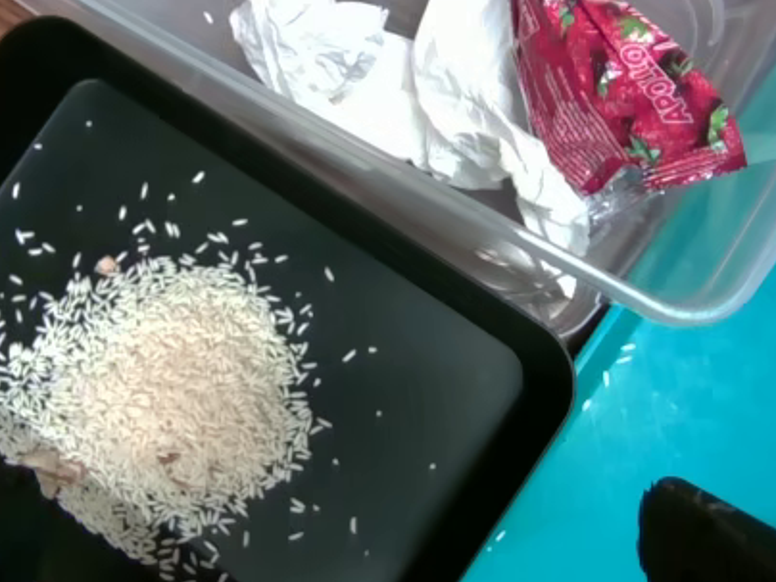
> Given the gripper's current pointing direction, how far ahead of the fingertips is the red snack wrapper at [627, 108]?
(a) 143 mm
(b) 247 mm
(a) 143 mm
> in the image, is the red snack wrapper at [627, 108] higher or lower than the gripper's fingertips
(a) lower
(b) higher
(b) higher
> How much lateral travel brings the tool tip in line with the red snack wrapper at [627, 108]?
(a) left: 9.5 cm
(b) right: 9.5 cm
(b) right: 9.5 cm
